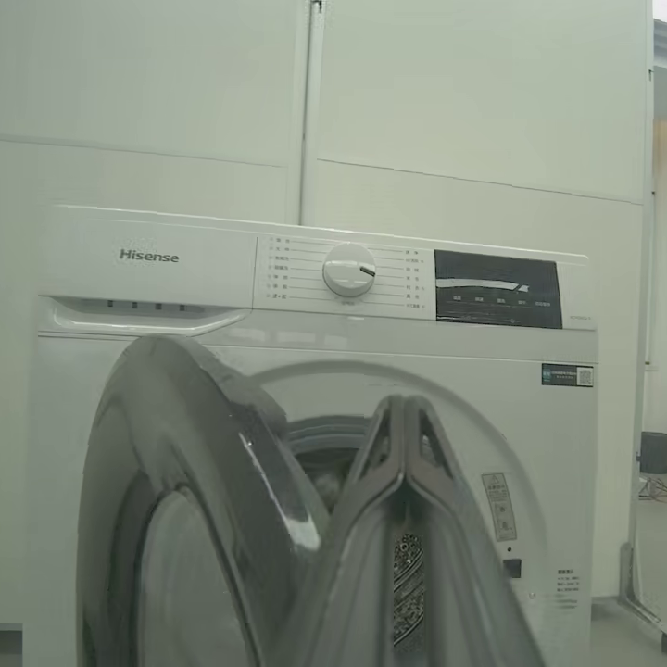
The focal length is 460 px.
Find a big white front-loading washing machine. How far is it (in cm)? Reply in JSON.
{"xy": [338, 318], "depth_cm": 46.8}
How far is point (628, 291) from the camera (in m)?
1.175
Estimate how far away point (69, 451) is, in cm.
40.7
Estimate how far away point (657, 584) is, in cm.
146.0
